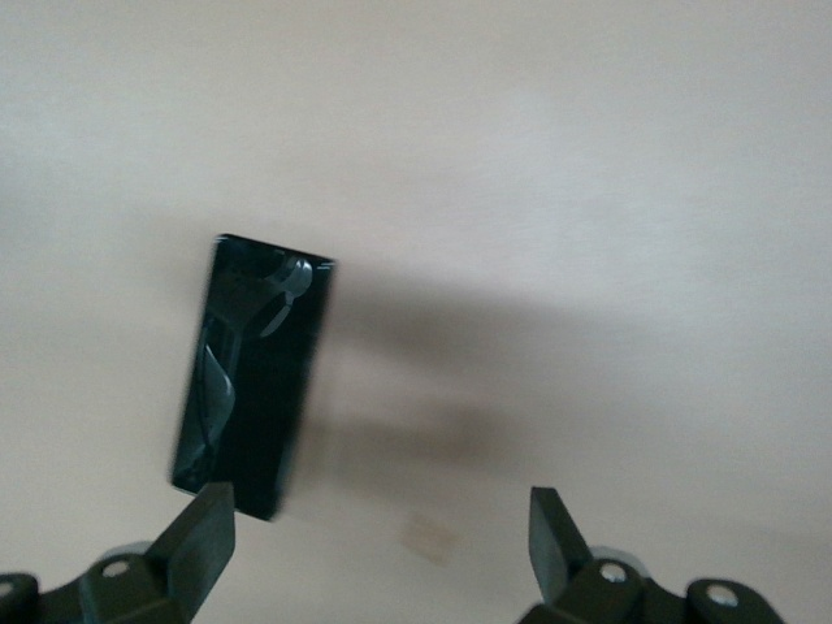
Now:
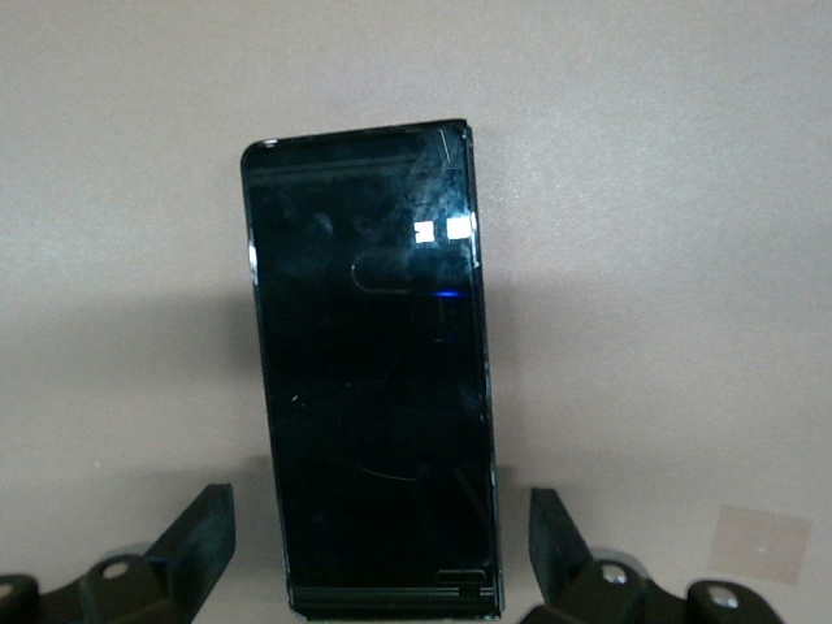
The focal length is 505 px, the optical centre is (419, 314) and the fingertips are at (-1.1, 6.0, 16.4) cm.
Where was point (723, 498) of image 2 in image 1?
[416, 509]
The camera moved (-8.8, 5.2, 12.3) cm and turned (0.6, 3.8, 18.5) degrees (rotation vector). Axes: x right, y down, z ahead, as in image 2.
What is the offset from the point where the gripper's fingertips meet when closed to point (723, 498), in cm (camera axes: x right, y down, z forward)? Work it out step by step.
Same point in image 1: (416, 509)
Lens distortion: small
Corrected for the turn = (416, 509) rotated by (-0.6, -3.8, -18.5) degrees = (446, 511)
Disparity in x = 446 - 723 = -277 px
Pixels from centre = 446 - 419 = 27 px
Depth = (focal length * move right - pixels from centre * move ahead) / disparity = (505 * (-8.8) - 27 * 12.3) / (-277) = (-4444 - 332.1) / (-277) = -4776.1 / (-277) = 17.2 cm
Right of the camera: about 10.5 cm
Down from the camera: about 6.4 cm
Offset = (right, down, depth) - fingertips = (10.5, 6.4, 17.2) - (-1.1, 6.0, 16.4) = (11.6, 0.4, 0.8) cm
Between the fingers? no
